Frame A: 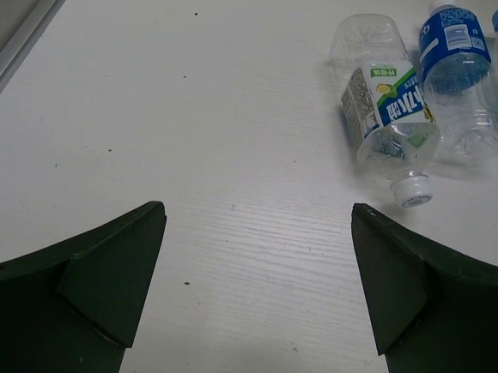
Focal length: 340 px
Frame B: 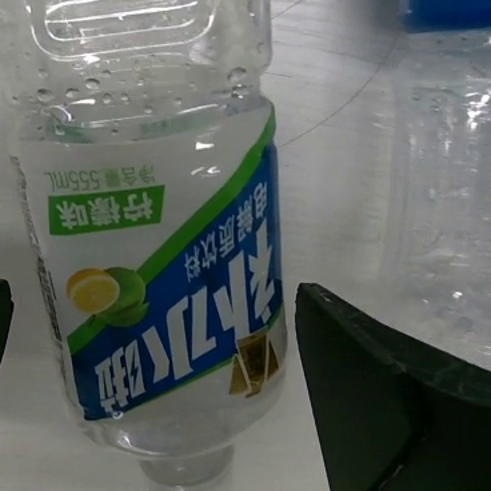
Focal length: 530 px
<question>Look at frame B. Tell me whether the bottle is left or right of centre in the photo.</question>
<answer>left</answer>
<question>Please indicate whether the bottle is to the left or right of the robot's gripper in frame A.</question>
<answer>right</answer>
